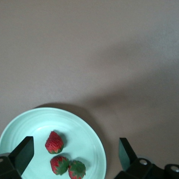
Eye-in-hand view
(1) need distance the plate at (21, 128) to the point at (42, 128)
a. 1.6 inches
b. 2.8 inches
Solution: a
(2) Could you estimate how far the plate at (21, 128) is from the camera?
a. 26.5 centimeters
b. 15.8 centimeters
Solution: a
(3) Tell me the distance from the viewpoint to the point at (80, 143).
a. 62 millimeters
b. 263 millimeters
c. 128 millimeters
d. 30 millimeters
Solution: b
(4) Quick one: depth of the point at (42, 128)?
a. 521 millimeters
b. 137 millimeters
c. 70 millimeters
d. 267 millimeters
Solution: d
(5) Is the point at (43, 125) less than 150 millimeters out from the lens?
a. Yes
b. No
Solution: b
